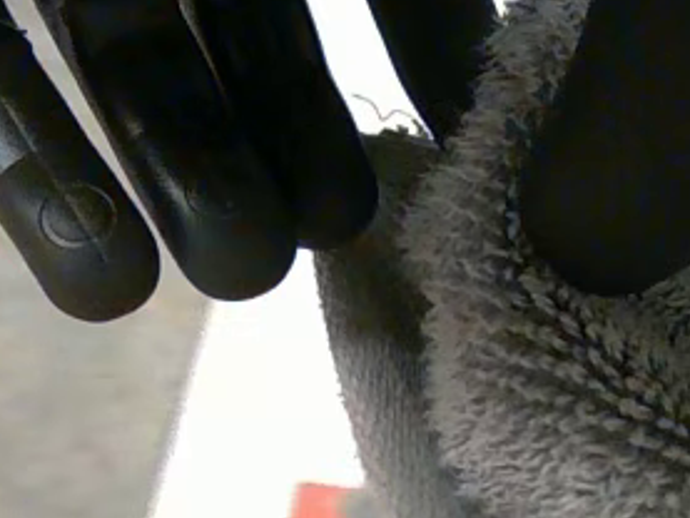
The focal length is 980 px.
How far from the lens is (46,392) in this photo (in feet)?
1.67

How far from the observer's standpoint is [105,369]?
527 mm

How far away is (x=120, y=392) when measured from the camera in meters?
0.53

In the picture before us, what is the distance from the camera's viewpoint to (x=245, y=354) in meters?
0.50

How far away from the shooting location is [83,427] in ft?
1.70

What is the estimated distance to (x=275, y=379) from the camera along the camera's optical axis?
0.46 m

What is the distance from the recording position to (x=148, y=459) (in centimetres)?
53.6

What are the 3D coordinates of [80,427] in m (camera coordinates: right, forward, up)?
(-0.141, 0.518, -0.090)

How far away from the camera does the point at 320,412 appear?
0.42m

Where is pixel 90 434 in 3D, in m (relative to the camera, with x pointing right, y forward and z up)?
(-0.136, 0.521, -0.095)

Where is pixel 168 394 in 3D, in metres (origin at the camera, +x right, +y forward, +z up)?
(-0.099, 0.545, -0.076)

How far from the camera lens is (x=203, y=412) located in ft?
1.71
